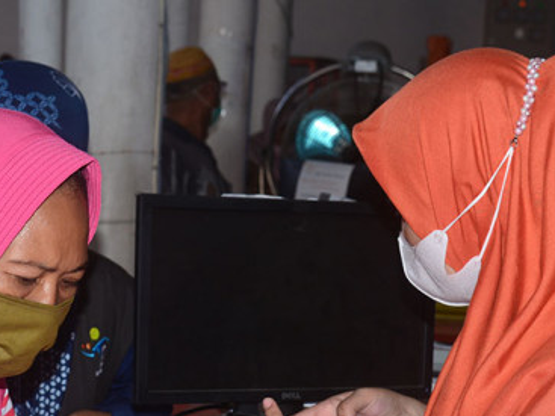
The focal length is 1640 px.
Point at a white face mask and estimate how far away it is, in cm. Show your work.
Position in the image: (436, 244)
Opposite edges: (427, 295), (545, 59)
Apparent span = √((545 − 427)² + (295 − 59)²) = 264 px
Physical span ≈ 24.9 cm
Depth = focal length × physical span / apparent span = 1640 × 24.9 / 264 = 154.7 cm
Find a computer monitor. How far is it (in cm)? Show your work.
Position in the image: (274, 303)
Opposite edges: (138, 288), (431, 318)
Apparent span = √((431 − 138)² + (318 − 288)²) = 295 px
Physical span ≈ 35.7 cm
Depth = focal length × physical span / apparent span = 1640 × 35.7 / 295 = 198.5 cm
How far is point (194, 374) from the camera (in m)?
1.962
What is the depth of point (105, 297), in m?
2.102
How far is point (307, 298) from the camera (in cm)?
200.4
